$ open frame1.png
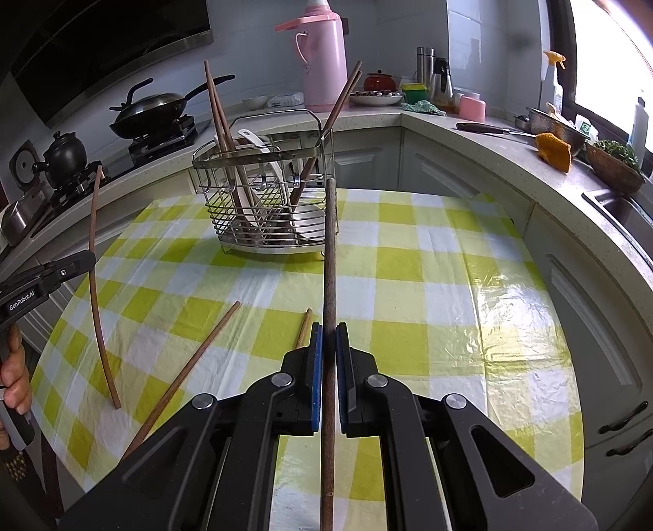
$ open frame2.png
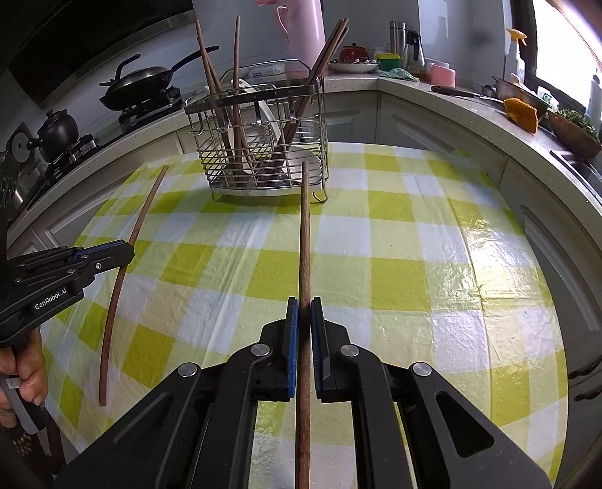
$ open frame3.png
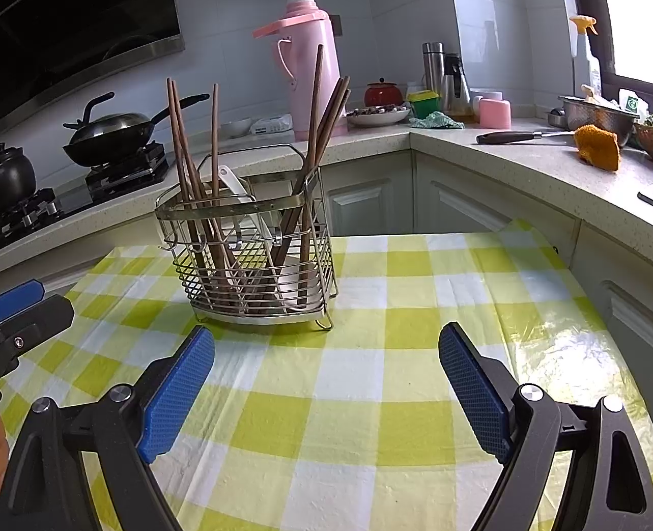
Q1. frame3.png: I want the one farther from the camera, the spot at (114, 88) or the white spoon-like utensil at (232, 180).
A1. The spot at (114, 88)

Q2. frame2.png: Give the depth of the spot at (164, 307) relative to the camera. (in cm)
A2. Roughly 20.8 cm

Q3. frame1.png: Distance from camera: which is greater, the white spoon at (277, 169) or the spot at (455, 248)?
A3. The spot at (455, 248)

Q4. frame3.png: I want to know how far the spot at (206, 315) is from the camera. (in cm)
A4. Roughly 32.3 cm

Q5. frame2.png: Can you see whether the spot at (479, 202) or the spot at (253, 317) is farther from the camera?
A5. The spot at (479, 202)

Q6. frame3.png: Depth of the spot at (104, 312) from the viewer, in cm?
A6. Roughly 38.5 cm

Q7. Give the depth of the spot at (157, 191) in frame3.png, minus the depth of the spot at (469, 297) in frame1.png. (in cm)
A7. 28.6 cm

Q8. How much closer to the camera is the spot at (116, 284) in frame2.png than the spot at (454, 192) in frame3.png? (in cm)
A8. 46.3 cm

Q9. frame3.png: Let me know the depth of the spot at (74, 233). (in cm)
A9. Roughly 51.7 cm

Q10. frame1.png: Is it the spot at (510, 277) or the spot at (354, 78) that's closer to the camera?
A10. The spot at (354, 78)

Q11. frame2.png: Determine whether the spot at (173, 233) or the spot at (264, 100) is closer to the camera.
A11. The spot at (264, 100)

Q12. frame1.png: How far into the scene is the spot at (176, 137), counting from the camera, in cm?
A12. Roughly 62.2 cm

